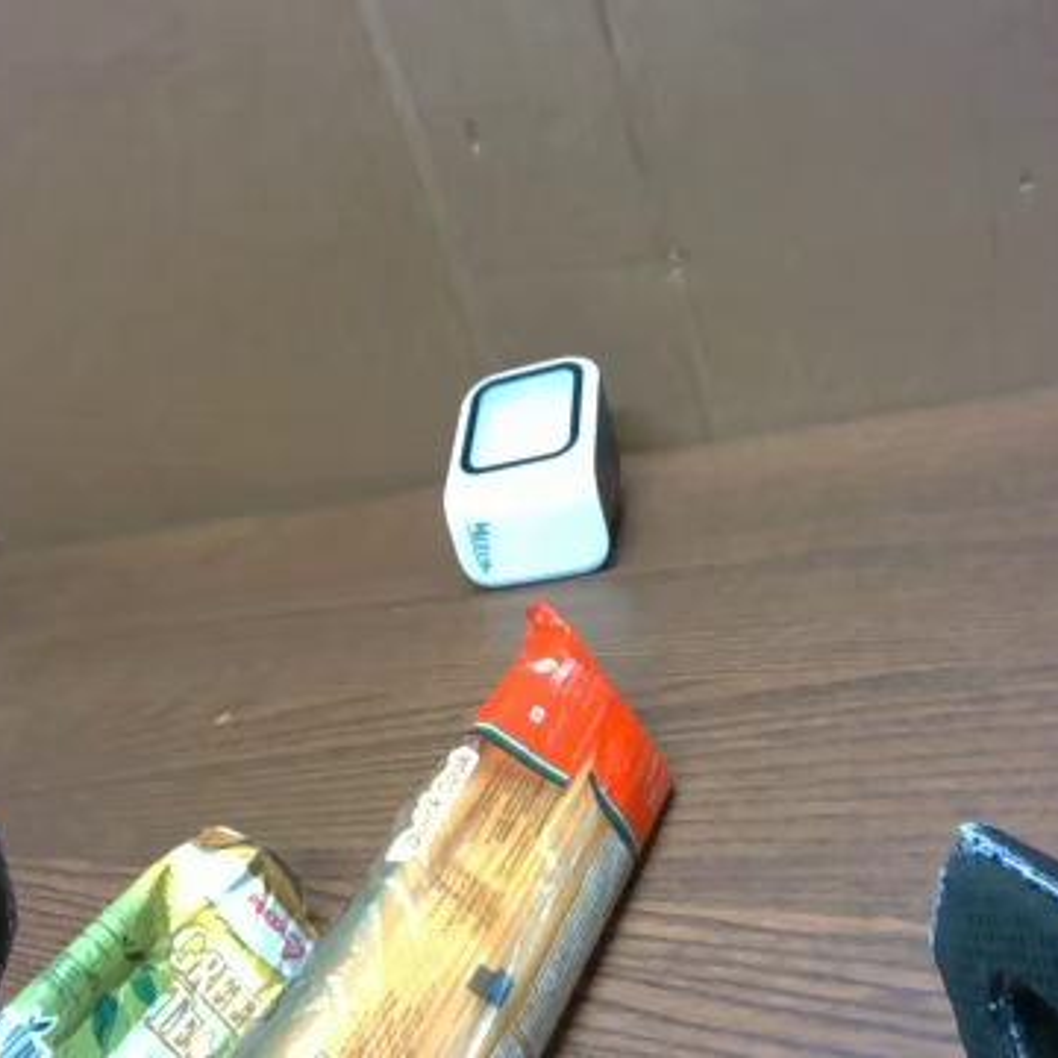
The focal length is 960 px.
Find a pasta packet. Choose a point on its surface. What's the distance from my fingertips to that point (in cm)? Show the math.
Where the fingertips would meet: pixel (468, 874), depth ≈ 9.5 cm
Pasta packet: pixel (442, 974), depth ≈ 26.6 cm
Ahead = object depth − fingertip depth = 26.6 − 9.5 = 17.1 cm
Right of the fingertips ≈ -0.8 cm
Down from the fingertips ≈ 9.1 cm
Straight-line distance = √(ahead² + right² + down²) = √(17.1² + (-0.8)² + 9.1²) = 19.4 cm
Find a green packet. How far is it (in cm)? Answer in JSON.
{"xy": [174, 968], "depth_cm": 31.4}
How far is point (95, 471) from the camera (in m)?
0.906
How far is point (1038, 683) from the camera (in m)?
0.348
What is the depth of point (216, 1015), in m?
0.312
